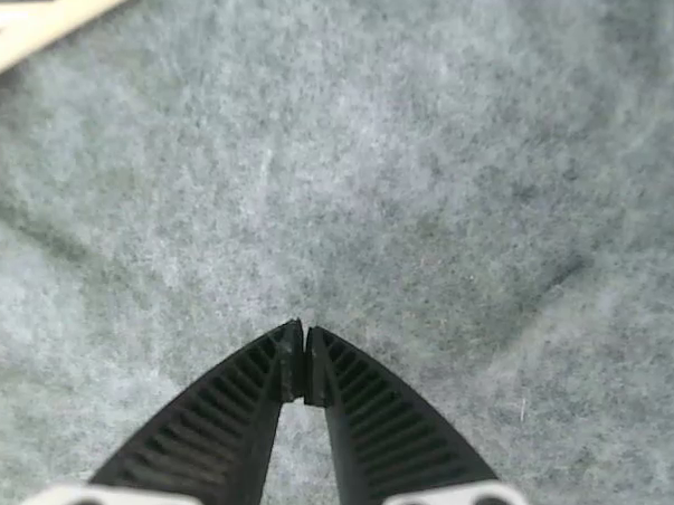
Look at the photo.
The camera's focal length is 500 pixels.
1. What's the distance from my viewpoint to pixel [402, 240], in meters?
0.126
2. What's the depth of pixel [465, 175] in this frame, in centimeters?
12.2
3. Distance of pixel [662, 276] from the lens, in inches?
5.0
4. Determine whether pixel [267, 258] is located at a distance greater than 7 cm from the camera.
yes
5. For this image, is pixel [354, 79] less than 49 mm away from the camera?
no
